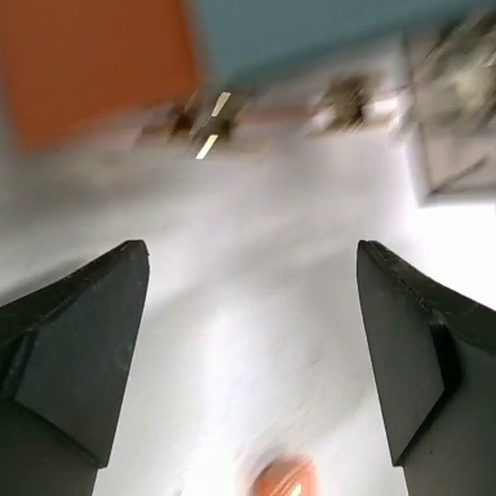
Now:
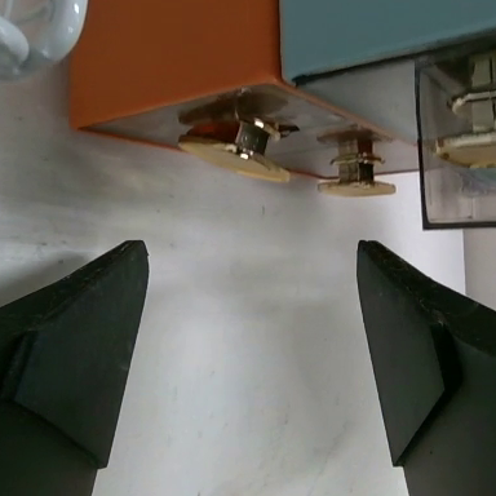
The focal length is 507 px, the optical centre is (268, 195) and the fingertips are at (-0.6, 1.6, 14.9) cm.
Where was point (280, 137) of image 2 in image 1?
[256, 99]
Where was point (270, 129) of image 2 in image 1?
[241, 99]
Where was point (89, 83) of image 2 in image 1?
[24, 91]
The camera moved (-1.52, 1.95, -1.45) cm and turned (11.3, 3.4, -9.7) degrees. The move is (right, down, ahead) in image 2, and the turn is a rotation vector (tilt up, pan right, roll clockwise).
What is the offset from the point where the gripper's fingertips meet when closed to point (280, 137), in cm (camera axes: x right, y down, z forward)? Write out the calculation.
Match in image 1: (256, 99)
Lens distortion: small
With the camera's turn undone = (256, 99) rotated by (-11.3, -3.4, 9.7) degrees = (234, 196)
Shift in y = 196 - 137 = 59 px
Pixels from centre = 196 - 195 = 1 px
Depth = (focal length · move down - pixels from centre · move ahead) / shift = (507 · 1.95 - 1 · (-1.45)) / 59 = (988.65 - (-1.45)) / 59 = 990.1 / 59 = 16.8 cm
Right of the camera = (x - centre x) · depth / focal length = (280 - 268) · 16.8 / 507 = 0.4 cm
Down from the camera = (y - centre y) · depth / focal length = (137 - 195) · 16.8 / 507 = -1.9 cm
Offset = (right, down, depth) - fingertips = (0.4, -1.9, 16.8) - (-0.6, 1.6, 14.9) = (1.0, -3.5, 1.9) cm
Between the fingers? no
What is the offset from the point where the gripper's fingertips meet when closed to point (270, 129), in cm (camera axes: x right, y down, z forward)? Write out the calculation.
Match in image 1: (241, 99)
Lens distortion: small
With the camera's turn undone = (241, 99) rotated by (-11.3, -3.4, 9.7) degrees = (219, 194)
Shift in y = 194 - 129 = 65 px
Pixels from centre = 194 - 195 = -1 px
Depth = (focal length · move down - pixels from centre · move ahead) / shift = (507 · 1.95 - (-1) · (-1.45)) / 65 = (988.65 - 1.45) / 65 = 987.2 / 65 = 15.2 cm
Right of the camera = (x - centre x) · depth / focal length = (270 - 268) · 15.2 / 507 = 0.1 cm
Down from the camera = (y - centre y) · depth / focal length = (129 - 195) · 15.2 / 507 = -2.0 cm
Offset = (right, down, depth) - fingertips = (0.1, -2.0, 15.2) - (-0.6, 1.6, 14.9) = (0.7, -3.6, 0.3) cm
Between the fingers? no
